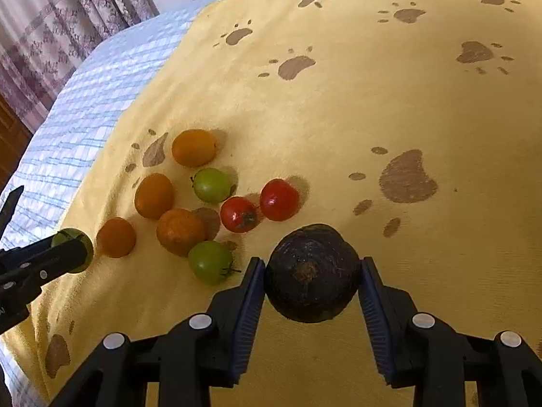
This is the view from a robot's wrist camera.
grip width for the dark fruit at 313,268	3.9 centimeters
the red tomato at 278,203 span across	2.7 centimeters
the red tomato at 278,203–the green fruit at 209,259 distance	6.0 centimeters
nearer to lens (the green fruit at 209,259 / the dark fruit at 313,268)	The dark fruit
sensor-to-red tomato at 278,203 distance	19.6 centimeters
